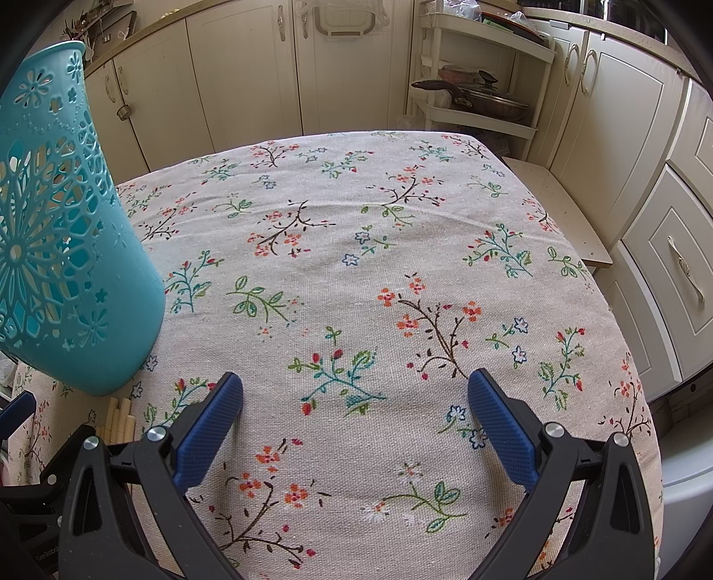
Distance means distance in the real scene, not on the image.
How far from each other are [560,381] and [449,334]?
0.068 metres

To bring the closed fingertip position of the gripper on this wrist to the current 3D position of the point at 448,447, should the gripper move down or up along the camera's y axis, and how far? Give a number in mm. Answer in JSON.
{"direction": "down", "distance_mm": 24}

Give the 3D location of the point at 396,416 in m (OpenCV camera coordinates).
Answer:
(0.016, 0.048, 0.106)

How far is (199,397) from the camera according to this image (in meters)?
0.109

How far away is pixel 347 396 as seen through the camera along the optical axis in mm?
111

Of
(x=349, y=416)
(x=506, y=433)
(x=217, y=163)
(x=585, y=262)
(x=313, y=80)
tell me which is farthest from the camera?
(x=313, y=80)

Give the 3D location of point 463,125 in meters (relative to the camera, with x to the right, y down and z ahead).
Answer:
(0.293, -0.483, 0.598)

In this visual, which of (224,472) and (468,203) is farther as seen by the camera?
(468,203)

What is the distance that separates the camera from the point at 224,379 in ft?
0.332

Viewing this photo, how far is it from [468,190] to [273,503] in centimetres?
23.4

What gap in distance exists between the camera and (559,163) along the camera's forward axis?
21.13 inches

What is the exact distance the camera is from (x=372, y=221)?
0.171 meters

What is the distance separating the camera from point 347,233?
16.5 cm

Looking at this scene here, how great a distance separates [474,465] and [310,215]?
0.561ft

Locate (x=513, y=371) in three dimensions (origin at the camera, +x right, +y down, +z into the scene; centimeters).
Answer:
(7.6, 3.4, 11.4)

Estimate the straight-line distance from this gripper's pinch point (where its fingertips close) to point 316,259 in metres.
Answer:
0.069

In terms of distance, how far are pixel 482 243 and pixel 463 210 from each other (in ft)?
0.108

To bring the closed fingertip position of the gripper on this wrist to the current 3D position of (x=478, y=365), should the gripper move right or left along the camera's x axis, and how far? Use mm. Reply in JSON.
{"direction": "right", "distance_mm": 56}

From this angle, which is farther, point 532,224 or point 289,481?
point 532,224

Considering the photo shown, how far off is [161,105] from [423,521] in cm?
125.6

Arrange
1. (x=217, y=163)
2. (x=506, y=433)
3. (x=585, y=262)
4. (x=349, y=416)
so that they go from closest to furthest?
(x=506, y=433) < (x=349, y=416) < (x=217, y=163) < (x=585, y=262)

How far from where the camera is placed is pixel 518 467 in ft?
0.201

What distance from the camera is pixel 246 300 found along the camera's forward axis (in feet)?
0.458

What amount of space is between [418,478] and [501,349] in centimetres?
7.3

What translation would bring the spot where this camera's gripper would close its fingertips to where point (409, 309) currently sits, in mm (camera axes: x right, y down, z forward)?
(25, -32, 6)

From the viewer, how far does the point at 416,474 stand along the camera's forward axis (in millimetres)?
92
